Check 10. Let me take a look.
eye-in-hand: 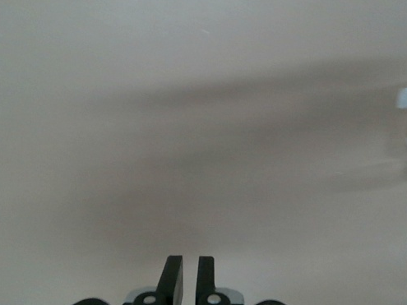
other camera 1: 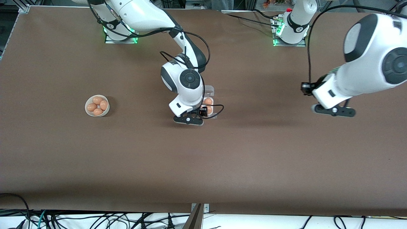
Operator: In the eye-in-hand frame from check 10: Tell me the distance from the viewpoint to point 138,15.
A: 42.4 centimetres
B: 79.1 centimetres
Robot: A
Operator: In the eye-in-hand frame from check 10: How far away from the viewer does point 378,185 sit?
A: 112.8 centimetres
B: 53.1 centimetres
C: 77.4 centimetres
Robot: B
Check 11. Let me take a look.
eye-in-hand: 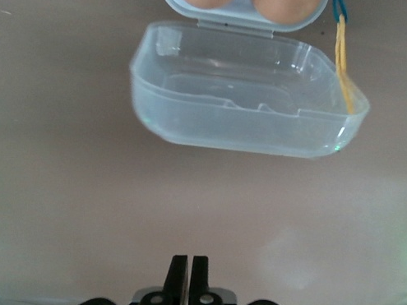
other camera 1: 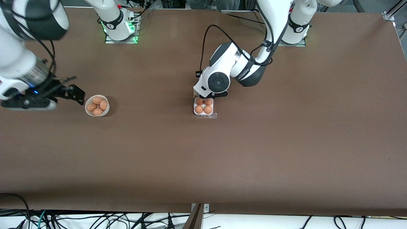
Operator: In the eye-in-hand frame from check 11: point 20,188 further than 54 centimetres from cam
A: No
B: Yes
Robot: A
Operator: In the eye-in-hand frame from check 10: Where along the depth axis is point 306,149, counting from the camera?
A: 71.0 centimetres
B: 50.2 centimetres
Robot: B
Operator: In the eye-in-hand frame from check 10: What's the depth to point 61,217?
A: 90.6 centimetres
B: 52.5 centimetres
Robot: B
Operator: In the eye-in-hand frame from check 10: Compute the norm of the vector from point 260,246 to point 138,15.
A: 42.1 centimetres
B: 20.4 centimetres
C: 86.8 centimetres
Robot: A
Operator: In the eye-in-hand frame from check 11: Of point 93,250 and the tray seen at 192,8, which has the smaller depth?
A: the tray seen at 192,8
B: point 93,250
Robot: A
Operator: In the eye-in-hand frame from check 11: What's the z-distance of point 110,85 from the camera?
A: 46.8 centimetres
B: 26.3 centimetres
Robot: B
